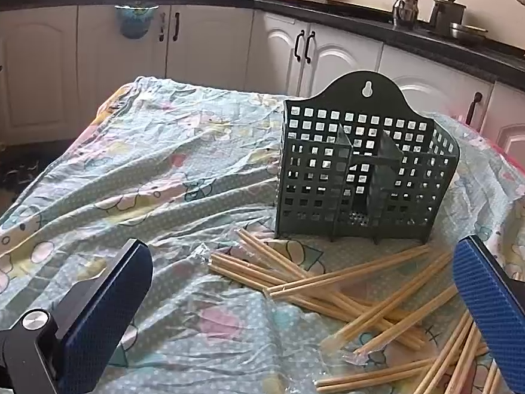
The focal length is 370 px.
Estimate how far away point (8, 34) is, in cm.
107.7
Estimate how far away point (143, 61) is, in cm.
147.2
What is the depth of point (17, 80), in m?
1.170
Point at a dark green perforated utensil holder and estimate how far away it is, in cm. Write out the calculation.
Pixel: (366, 165)
Edges: (365, 238), (370, 72)
Size in pixels = √((370 − 365)² + (238 − 72)²) = 166 px
Real size ≈ 17.7 cm
Distance = focal length × real size / size in pixels = 370 × 17.7 / 166 = 39.5 cm
